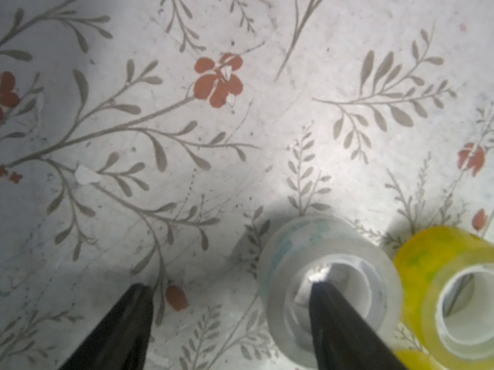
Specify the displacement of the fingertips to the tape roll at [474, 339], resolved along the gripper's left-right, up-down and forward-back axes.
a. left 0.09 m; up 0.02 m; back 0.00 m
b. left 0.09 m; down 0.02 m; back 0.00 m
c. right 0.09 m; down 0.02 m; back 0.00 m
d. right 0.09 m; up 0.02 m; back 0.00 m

c.

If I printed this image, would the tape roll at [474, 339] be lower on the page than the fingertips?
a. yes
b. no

a.

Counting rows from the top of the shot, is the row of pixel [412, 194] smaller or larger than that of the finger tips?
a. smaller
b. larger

a.

